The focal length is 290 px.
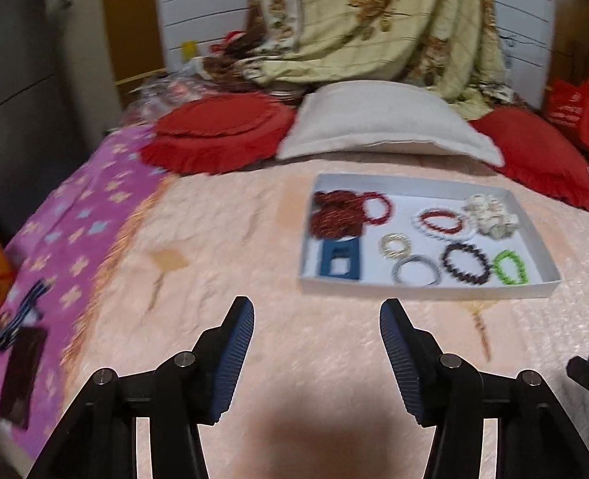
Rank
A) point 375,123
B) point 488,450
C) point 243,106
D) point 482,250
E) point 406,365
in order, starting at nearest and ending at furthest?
point 406,365
point 488,450
point 482,250
point 375,123
point 243,106

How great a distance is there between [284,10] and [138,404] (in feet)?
3.763

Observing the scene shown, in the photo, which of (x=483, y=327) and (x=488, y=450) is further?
(x=483, y=327)

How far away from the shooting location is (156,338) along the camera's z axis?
0.916ft

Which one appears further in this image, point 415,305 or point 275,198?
point 275,198

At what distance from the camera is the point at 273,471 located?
0.589 ft

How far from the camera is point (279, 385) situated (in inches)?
9.43

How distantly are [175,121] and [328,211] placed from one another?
41.7 cm

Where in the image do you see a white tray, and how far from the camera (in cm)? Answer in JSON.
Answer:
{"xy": [432, 291], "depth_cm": 27.8}

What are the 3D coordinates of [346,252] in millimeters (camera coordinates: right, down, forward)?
(60, 15, 335)

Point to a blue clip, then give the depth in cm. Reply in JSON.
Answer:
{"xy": [339, 263], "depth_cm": 33.1}

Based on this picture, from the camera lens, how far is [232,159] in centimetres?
50.1

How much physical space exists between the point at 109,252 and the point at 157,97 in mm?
621

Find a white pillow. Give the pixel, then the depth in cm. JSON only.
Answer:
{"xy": [385, 126], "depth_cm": 46.9}

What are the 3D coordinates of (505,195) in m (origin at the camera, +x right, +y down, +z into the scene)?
(0.356, -0.074, 0.392)

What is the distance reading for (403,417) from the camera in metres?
0.204

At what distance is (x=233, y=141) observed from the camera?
501 millimetres

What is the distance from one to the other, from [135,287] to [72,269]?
0.526ft

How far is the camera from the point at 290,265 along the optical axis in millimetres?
344

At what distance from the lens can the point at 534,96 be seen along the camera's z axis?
88.8 centimetres
